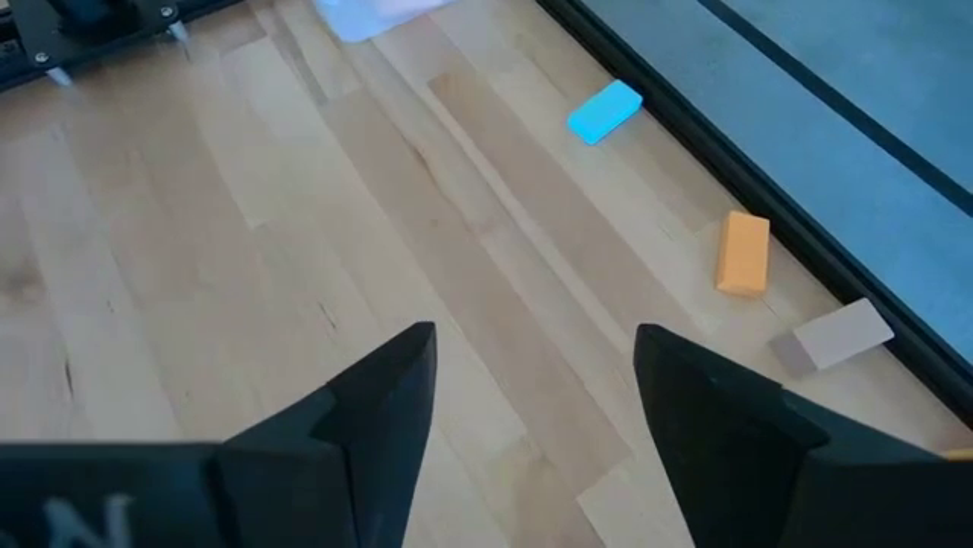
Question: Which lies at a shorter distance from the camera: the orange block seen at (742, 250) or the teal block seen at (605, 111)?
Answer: the orange block

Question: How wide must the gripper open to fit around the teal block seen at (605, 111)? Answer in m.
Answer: ~0.033 m

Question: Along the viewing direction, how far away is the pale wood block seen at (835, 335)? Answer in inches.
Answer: ~12.5 in

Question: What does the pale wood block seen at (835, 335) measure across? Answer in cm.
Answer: ~3.0 cm

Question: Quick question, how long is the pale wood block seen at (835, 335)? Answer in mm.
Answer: ~69 mm

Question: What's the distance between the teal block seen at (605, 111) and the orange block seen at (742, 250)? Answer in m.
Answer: ~0.158 m

